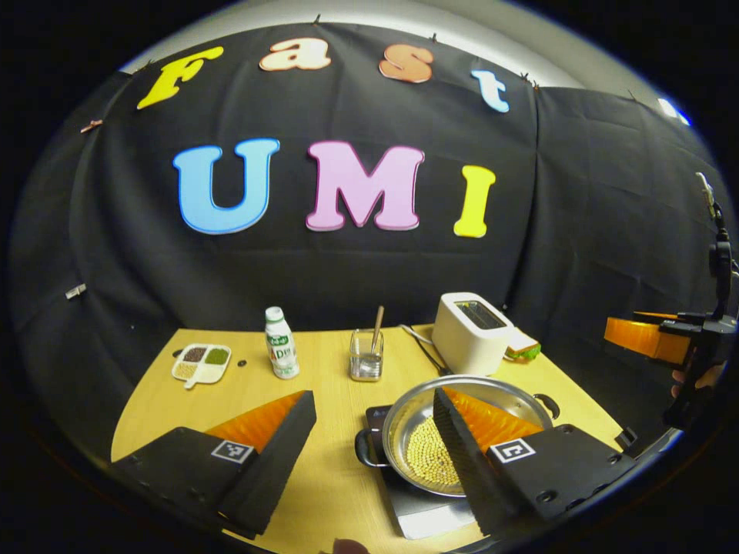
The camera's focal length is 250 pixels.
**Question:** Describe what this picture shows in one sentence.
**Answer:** A fisheye view shows a black two-fingered gripper with orange pads over a wooden table holding kitchen items, with colourful letters on a black curtain behind it.

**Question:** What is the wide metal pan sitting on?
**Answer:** The metal pan is sitting on a flat cooktop on the table.

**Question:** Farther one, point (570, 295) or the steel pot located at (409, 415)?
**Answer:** point (570, 295)

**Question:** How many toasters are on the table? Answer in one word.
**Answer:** One

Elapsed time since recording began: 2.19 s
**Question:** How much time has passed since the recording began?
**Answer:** 2.19 seconds have passed since the recording began.

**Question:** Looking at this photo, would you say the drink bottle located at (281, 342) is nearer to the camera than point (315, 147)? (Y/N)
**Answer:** Y

